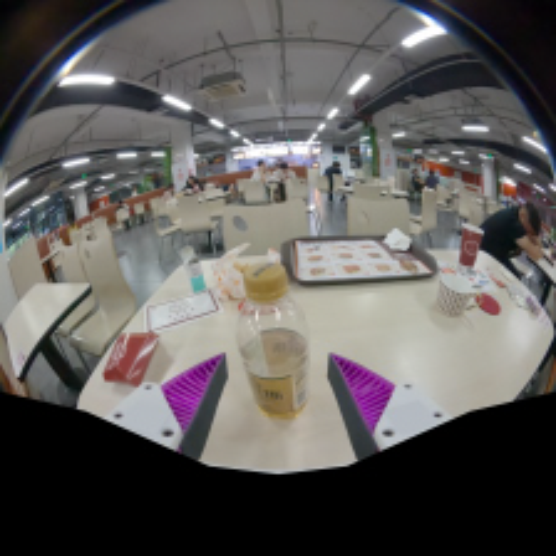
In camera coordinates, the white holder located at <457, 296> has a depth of 30.0 cm.
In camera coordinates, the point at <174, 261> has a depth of 284.4 cm.
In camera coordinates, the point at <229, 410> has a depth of 22.9 cm.
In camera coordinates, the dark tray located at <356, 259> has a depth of 57.1 cm.
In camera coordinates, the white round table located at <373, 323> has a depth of 35.2 cm.
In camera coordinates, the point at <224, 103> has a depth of 429.9 cm.
